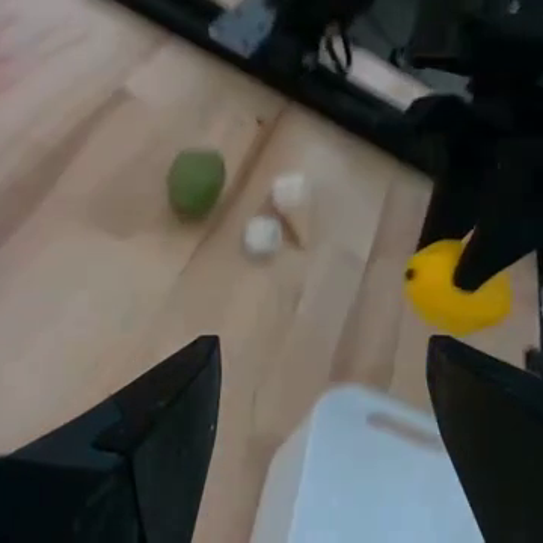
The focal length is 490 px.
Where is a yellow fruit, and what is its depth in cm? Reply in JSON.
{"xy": [463, 311], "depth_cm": 24.9}
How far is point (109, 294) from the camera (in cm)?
33.7
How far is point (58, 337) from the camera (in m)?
0.31
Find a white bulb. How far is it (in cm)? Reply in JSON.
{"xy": [266, 233], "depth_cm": 39.2}
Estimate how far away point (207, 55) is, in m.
0.53
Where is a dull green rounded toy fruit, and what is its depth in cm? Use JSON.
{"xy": [198, 171], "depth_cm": 37.8}
